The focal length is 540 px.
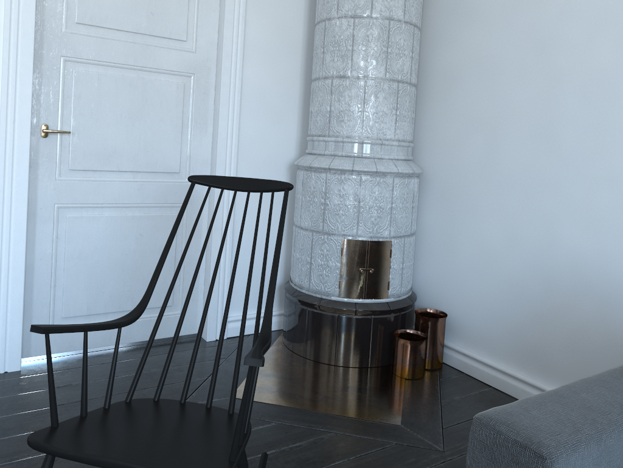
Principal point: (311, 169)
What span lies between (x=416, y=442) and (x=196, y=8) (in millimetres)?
2363

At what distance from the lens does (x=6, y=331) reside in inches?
97.4

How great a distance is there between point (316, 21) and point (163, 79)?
2.97 feet

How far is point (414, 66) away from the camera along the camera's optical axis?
2941 millimetres

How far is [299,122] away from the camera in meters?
3.28

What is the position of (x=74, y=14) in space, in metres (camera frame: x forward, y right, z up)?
(2.61, -1.16, 0.76)

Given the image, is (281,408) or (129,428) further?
(281,408)

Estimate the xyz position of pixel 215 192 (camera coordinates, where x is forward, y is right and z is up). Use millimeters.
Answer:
(2984, -537, -127)

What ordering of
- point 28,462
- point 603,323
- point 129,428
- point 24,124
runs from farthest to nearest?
point 24,124 > point 603,323 > point 28,462 > point 129,428

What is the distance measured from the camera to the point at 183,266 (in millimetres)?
2998

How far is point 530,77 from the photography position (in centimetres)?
256

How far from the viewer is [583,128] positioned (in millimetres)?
2330

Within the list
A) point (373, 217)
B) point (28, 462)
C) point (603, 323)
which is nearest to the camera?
point (28, 462)

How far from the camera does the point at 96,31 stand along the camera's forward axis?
2672mm

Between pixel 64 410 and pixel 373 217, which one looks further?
pixel 373 217

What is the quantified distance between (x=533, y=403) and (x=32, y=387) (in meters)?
2.06

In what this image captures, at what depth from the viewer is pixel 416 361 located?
2.68 m

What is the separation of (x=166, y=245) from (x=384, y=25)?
1.66 metres

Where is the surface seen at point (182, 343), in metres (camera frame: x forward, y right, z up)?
(2.97, -0.71, -0.96)

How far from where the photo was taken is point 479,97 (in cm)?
281

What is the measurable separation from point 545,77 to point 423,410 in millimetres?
1609

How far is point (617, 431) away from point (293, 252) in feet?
6.32

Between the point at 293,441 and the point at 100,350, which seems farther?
the point at 100,350
